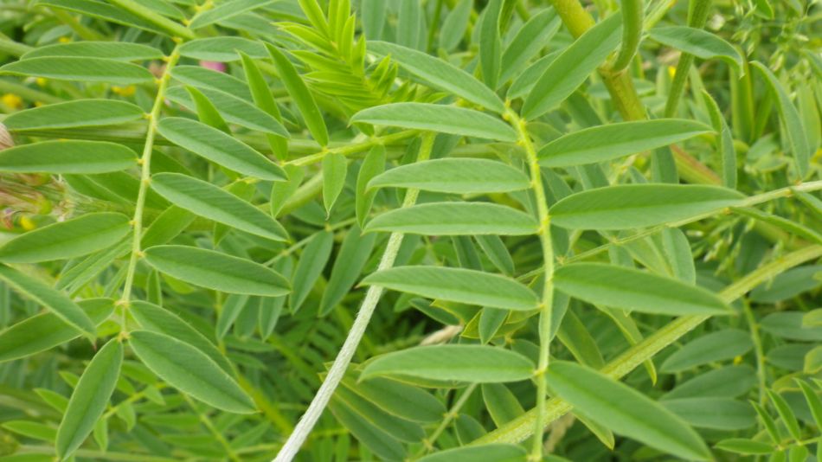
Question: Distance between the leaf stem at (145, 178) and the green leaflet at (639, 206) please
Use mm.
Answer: 69 mm

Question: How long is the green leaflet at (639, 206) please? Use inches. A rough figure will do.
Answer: 1 in

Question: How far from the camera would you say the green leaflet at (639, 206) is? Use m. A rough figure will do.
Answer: 0.16 m

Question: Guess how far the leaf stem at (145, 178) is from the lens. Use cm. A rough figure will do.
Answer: 18 cm

